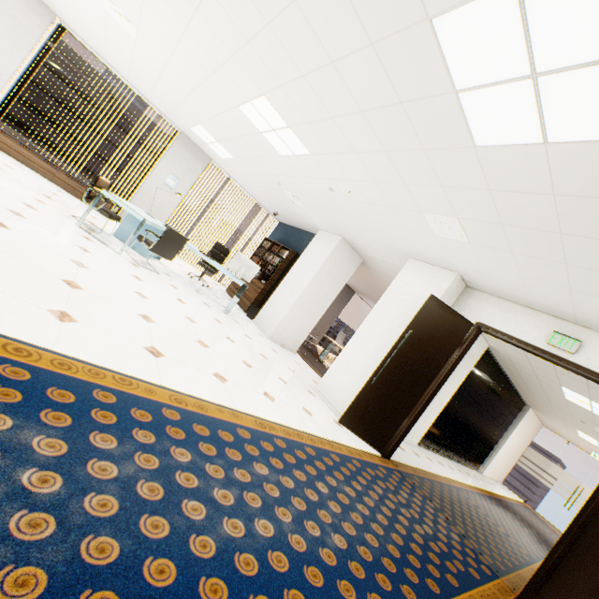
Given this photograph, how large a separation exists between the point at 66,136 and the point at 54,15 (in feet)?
187

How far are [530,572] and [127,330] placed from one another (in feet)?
20.1

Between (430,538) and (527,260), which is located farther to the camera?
(527,260)

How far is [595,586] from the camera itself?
8.53 ft

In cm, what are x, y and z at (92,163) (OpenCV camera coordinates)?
(-3550, -2332, 5128)

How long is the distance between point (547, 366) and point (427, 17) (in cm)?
649

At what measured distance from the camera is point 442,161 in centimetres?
280

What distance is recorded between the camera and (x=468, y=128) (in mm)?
2312

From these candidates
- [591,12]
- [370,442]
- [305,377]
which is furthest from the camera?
[305,377]

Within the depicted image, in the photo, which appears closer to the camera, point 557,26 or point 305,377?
point 557,26

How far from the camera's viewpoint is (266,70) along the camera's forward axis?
3320 millimetres

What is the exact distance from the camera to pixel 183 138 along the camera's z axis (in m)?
8.23

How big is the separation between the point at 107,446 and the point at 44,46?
31.1 feet

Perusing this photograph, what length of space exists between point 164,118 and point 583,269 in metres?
9.51

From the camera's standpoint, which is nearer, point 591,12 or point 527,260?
point 591,12

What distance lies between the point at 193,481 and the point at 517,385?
10433 mm

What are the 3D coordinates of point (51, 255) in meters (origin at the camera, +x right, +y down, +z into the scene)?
(-2.62, -0.46, 3.16)

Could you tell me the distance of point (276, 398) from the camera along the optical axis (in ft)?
12.4

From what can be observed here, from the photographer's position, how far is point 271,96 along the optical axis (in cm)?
372

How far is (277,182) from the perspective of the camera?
6.62 metres

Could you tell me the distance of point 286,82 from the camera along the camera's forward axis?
3273 mm

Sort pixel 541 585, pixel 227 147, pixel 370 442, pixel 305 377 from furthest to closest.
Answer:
1. pixel 227 147
2. pixel 305 377
3. pixel 370 442
4. pixel 541 585

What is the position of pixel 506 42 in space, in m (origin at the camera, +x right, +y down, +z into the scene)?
(1.16, -1.43, 1.67)
